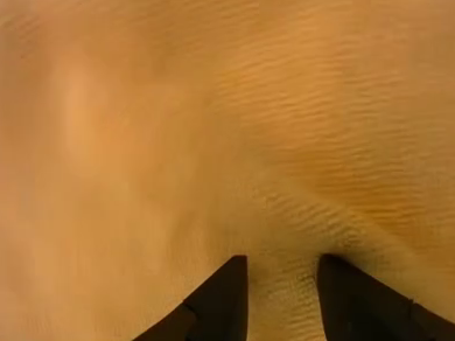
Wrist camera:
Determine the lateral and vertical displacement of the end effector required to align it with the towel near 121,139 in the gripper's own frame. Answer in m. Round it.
To line the gripper up with the towel near 121,139 in its own frame, it should move 0.05 m left and 0.04 m up.

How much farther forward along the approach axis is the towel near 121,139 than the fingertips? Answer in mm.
The approach-axis offset between the TCP and the towel near 121,139 is 16 mm.

